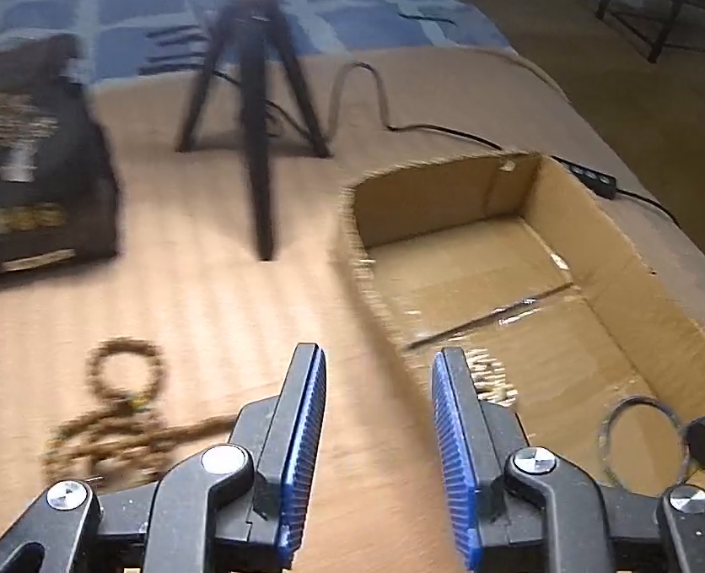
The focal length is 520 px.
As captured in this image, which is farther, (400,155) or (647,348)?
(400,155)

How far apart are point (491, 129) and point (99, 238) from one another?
0.358 m

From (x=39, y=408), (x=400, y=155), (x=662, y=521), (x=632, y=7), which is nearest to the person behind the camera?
(x=662, y=521)

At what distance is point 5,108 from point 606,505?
0.313 meters

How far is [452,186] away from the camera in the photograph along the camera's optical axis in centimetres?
34.1

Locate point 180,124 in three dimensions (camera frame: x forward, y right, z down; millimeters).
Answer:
(414, -149, -136)

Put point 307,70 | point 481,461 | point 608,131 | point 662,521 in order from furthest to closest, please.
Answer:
1. point 608,131
2. point 307,70
3. point 481,461
4. point 662,521

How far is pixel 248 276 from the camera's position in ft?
1.087

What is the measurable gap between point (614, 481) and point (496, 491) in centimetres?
23.9

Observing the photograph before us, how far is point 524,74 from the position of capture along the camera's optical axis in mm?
553

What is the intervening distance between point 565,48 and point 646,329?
1.408 m

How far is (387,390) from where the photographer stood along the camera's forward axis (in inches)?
11.54

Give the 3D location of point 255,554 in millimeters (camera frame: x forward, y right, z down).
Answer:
(69, -14, 40)

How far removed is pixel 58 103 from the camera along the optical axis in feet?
0.798

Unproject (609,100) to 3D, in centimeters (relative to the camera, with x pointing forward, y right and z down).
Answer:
(123.4, 70.4, -49.8)

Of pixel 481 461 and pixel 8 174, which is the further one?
pixel 8 174

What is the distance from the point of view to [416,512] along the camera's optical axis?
251 millimetres

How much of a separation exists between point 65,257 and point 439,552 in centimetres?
28.1

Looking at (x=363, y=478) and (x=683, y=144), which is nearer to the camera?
(x=363, y=478)

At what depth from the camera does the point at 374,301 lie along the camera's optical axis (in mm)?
252

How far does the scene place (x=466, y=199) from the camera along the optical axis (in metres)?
0.356

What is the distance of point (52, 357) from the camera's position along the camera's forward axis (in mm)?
273
